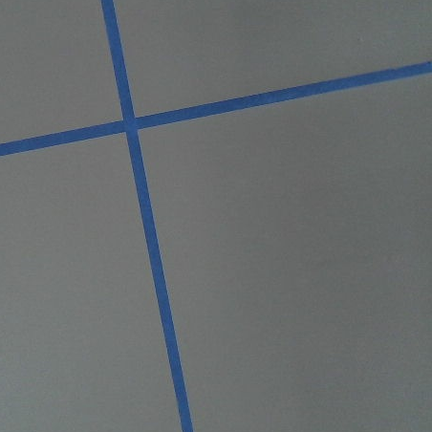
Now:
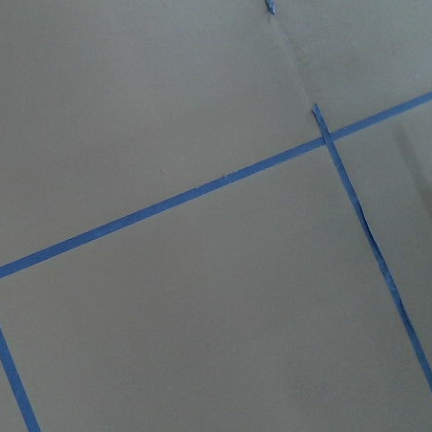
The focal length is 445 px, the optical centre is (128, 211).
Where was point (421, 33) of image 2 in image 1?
out of view
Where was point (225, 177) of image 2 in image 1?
[431, 62]
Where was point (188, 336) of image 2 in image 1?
[338, 233]
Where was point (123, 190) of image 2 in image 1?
[309, 54]
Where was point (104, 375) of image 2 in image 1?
[240, 250]
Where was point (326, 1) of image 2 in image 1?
out of view
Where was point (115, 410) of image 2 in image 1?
[243, 287]
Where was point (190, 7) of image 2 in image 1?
out of view
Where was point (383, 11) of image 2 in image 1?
out of view
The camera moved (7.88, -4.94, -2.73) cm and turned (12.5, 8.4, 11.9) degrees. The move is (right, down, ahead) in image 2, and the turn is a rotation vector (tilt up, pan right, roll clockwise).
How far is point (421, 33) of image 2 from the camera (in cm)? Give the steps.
Same point in image 1: out of view, so can't triangulate
Depth by eye ≈ 54.7 cm
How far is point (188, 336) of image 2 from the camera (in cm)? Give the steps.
Same point in image 1: (338, 233)
Lens distortion: small
With the camera's turn undone = (338, 233) rotated by (-12.5, -8.4, -11.9) degrees = (277, 292)
Shift in x = 277 - 188 = 89 px
Pixels from centre = 277 - 128 = 149 px
Depth = (focal length × move right - pixels from centre × move ahead) / shift = (445 × 7.88 - 149 × (-2.73)) / 89 = (3506.6 - (-406.77)) / 89 = 3913.37 / 89 = 44.0 cm
